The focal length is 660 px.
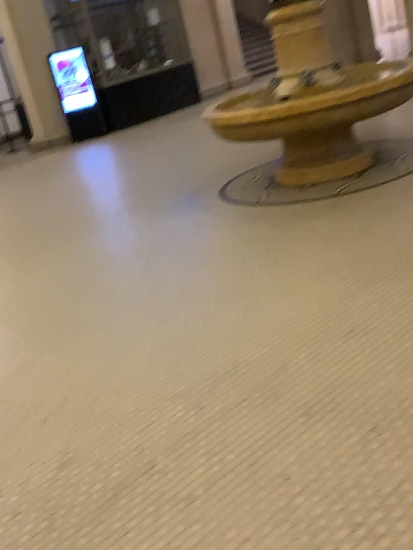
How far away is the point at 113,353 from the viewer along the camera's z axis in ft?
11.6

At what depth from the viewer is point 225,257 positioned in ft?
15.1

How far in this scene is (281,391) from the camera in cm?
284

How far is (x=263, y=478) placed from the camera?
91.8 inches

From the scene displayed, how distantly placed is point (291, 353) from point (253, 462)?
799mm

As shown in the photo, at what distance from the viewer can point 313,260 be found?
165 inches

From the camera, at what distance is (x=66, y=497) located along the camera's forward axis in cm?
247

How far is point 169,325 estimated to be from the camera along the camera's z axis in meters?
3.73

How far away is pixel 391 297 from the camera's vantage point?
11.3 feet

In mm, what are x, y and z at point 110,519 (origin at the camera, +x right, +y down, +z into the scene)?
(-330, 830, 2300)

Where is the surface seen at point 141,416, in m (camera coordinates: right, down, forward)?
(-0.28, 0.61, 2.89)

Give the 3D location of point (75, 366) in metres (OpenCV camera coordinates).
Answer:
(-0.69, 0.48, 3.51)

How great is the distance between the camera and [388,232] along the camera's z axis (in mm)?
4383
